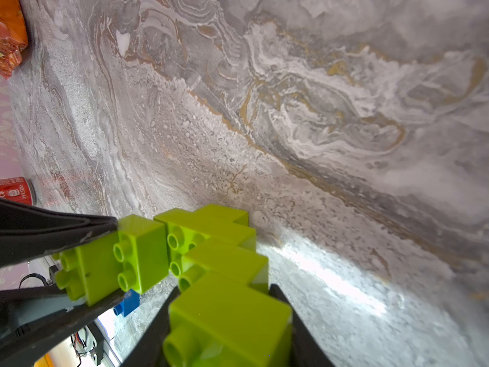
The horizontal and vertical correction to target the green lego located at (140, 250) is 4.4 cm left and 0.9 cm up.
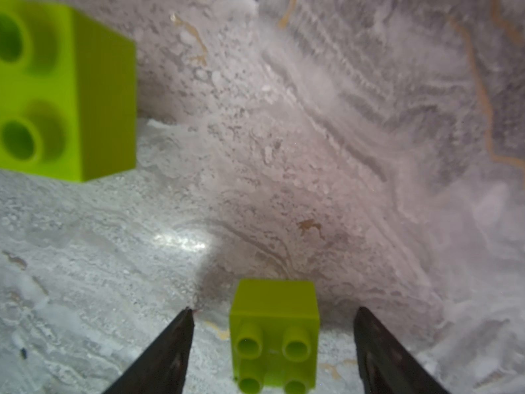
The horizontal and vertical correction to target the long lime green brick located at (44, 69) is 4.3 cm left and 8.9 cm up.
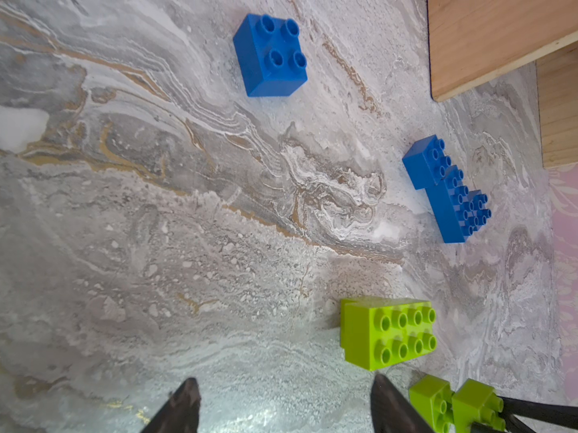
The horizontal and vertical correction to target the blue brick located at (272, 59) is 0.8 cm left and 10.2 cm up.
